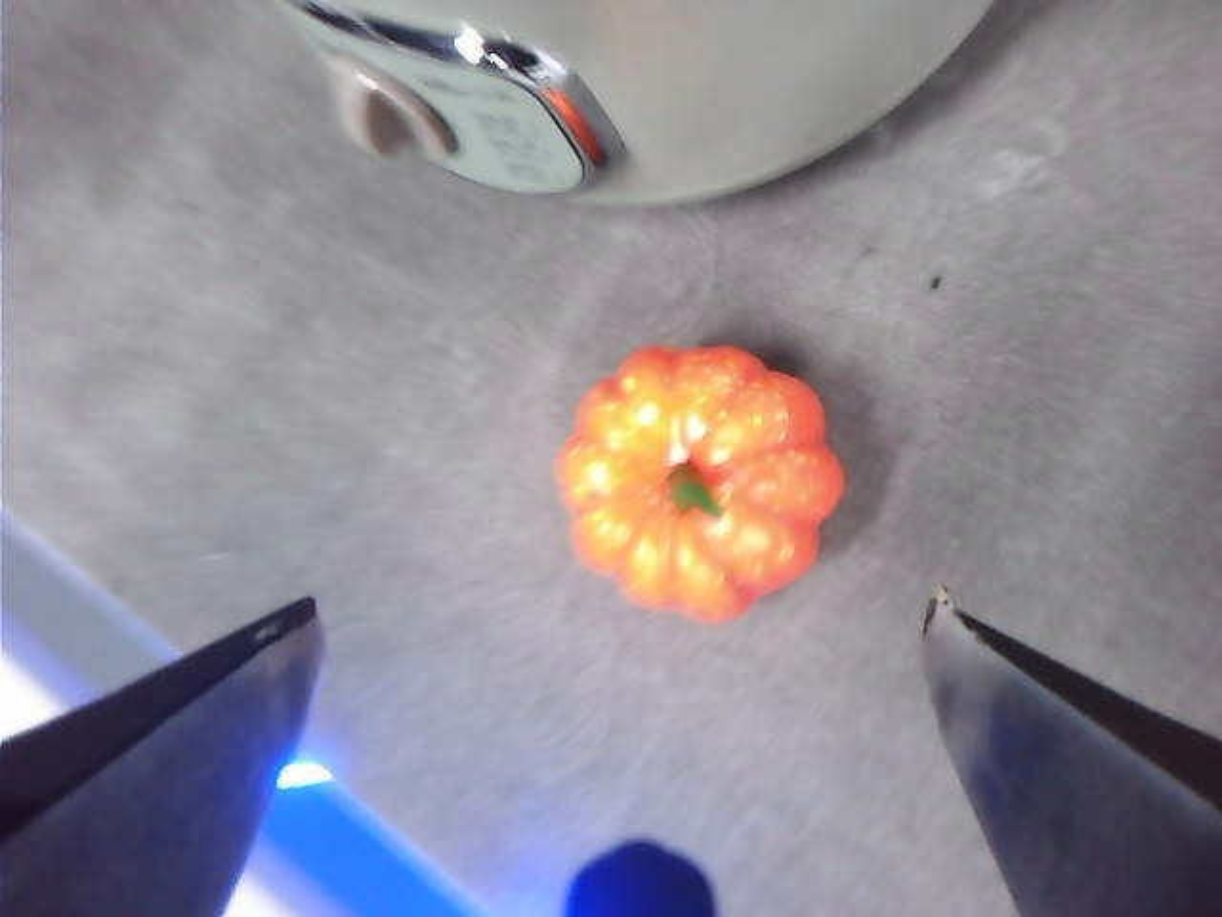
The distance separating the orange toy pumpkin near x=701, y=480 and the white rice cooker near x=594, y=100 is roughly 106 mm.
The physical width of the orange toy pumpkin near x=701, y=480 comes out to 79 mm.
